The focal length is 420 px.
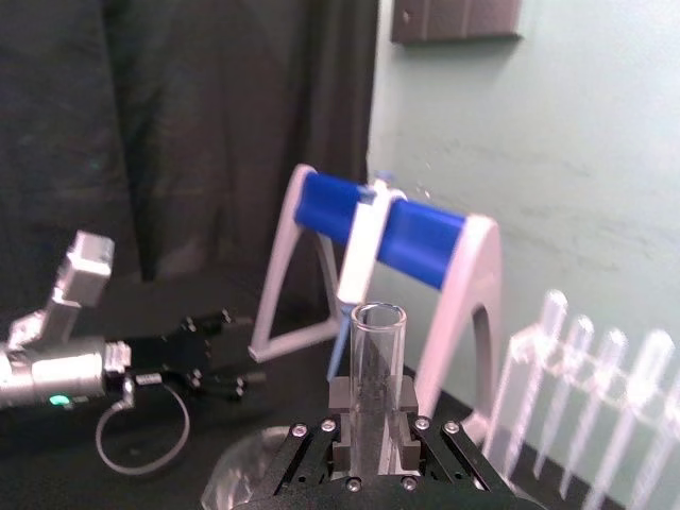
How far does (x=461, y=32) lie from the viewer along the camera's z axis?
703 mm

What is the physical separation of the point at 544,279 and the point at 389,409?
2.248 ft

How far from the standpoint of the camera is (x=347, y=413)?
0.143 meters

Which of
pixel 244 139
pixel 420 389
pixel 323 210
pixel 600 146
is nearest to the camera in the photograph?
pixel 420 389

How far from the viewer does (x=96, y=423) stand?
0.473 m

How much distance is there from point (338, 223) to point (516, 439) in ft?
0.938

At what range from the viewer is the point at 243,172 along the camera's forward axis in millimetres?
858

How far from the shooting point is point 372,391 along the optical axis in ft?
0.449

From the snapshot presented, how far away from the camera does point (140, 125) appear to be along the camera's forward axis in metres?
0.719

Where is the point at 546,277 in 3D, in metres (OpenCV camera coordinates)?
(0.362, 0.038, 0.727)

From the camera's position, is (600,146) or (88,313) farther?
(88,313)

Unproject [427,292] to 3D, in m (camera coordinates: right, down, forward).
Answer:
(0.200, 0.083, 0.947)

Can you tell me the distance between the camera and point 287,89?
32.77 inches

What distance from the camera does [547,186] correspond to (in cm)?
68.9

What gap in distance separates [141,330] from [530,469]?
0.576m

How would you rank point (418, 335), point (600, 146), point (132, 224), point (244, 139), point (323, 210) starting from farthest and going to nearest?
point (418, 335)
point (244, 139)
point (132, 224)
point (600, 146)
point (323, 210)

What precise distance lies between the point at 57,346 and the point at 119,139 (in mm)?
451

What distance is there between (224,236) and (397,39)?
0.528 meters

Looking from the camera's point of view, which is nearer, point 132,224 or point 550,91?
point 550,91

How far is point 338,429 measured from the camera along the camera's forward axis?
139 mm

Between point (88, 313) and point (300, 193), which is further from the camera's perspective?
point (88, 313)

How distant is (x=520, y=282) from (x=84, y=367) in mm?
689

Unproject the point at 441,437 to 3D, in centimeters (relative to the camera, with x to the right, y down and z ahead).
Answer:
(3.3, 5.9, 13.6)
